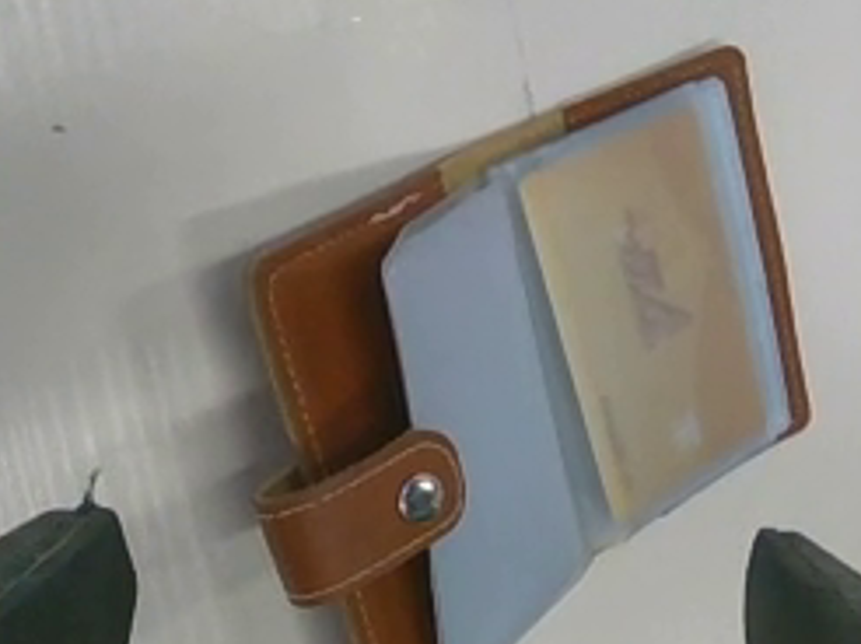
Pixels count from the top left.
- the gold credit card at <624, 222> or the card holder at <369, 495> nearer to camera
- The card holder.
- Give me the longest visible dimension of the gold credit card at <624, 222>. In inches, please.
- About 3.5 inches.
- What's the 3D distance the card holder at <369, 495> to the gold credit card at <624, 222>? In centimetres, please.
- About 10.5 centimetres.
